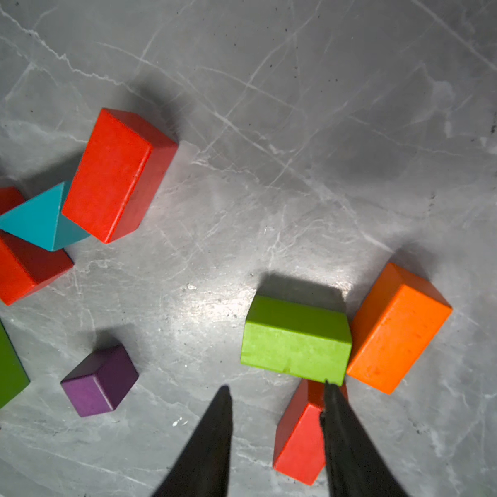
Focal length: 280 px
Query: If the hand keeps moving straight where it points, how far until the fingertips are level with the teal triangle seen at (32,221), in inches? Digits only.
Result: 3.2
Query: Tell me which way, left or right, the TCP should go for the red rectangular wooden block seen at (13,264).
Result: left
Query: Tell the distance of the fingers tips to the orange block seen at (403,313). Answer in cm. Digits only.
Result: 8.9
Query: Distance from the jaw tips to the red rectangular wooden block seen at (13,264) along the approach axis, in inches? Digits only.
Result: 3.1
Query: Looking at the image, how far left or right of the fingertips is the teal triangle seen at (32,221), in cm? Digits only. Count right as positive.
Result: -13.1
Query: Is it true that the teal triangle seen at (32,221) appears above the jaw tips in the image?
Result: yes
